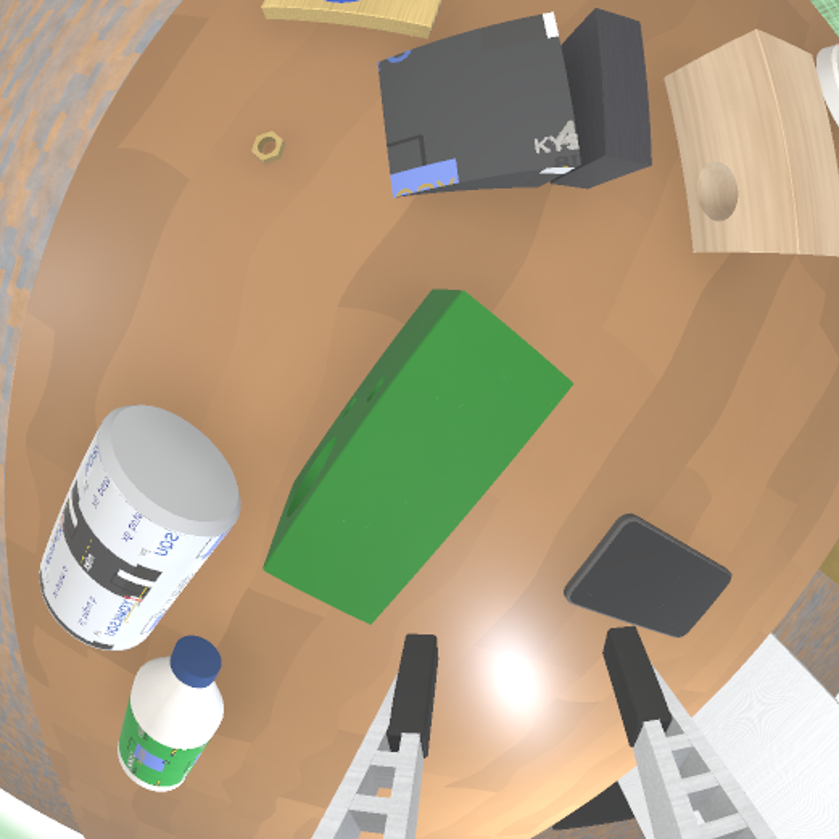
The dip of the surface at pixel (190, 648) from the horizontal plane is 90°.
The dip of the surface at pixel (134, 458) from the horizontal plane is 90°.
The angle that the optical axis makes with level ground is 72°.
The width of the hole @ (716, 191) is 32 mm.
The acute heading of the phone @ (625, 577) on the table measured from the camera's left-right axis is 31°.
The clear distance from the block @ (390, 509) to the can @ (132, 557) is 20 mm.
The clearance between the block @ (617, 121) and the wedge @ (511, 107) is 6 mm.
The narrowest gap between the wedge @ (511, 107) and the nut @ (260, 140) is 45 mm.
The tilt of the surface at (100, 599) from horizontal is 10°.
